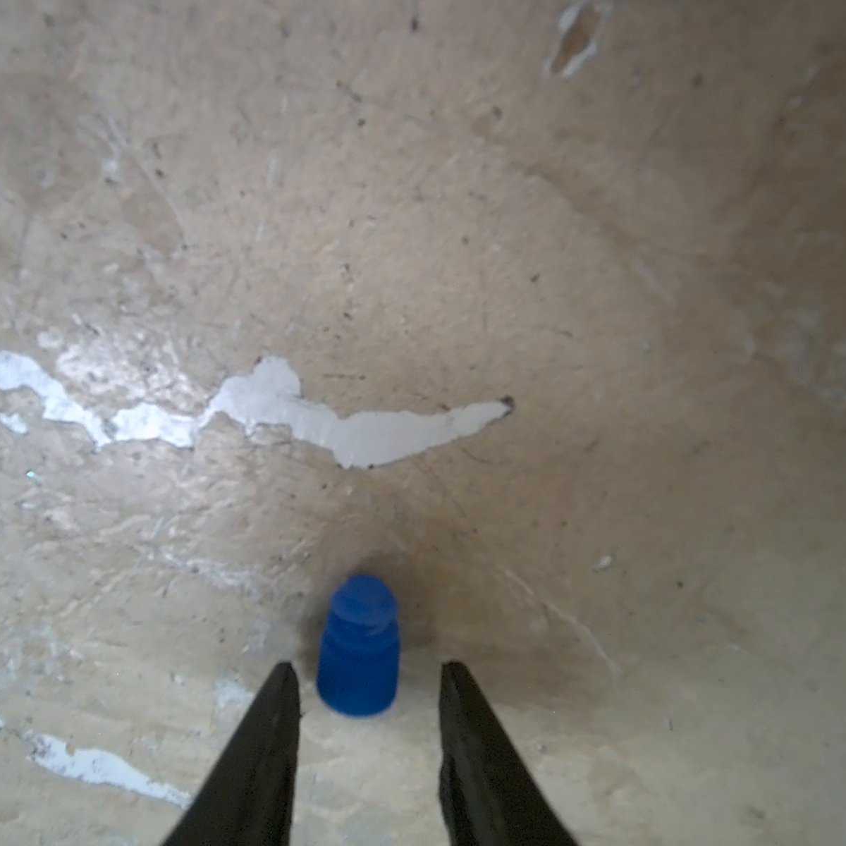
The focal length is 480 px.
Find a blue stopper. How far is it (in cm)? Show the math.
Pixel: (362, 644)
Edges: (321, 642), (399, 649)
Apparent span = √((399 − 321)² + (649 − 642)²) = 78 px
True span ≈ 1.5 cm
Distance from the camera = focal length × true span / apparent span = 480 × 1.5 / 78 = 9.2 cm
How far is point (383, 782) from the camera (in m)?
0.113
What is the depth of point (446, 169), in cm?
7.5
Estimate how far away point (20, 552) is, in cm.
9.4
